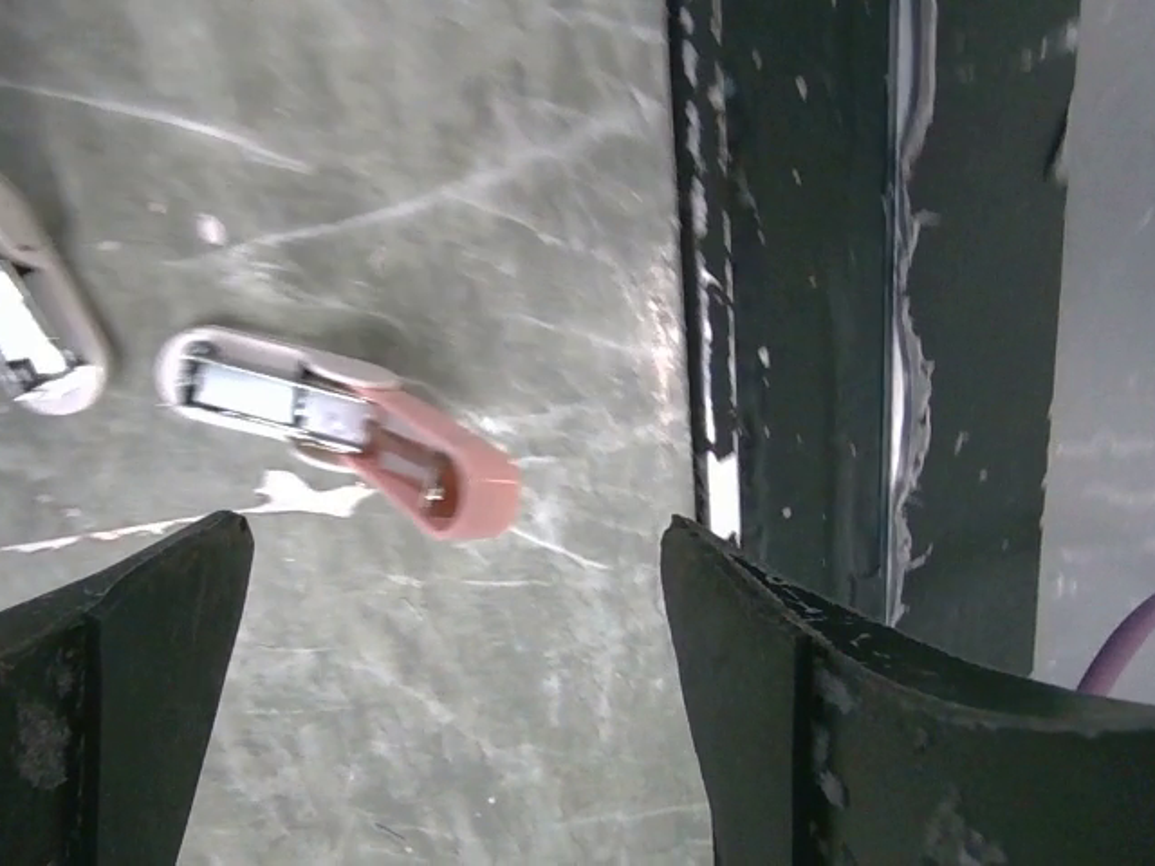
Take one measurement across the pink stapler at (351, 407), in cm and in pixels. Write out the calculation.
True span ≈ 3.4 cm
Opposite edges: (322, 468), (371, 365)
Span in the image = √((371 - 322)² + (468 - 365)²) = 114 px
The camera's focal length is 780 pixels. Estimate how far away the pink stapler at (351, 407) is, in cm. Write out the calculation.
Depth = focal length · true span / span in the image = 780 · 3.4 / 114 = 23.3 cm
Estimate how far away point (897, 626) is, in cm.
26.9
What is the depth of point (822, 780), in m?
0.079
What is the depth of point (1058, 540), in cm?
26.9
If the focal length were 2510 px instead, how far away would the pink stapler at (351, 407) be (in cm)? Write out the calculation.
Depth = focal length · true span / span in the image = 2510 · 3.4 / 114 = 74.9 cm
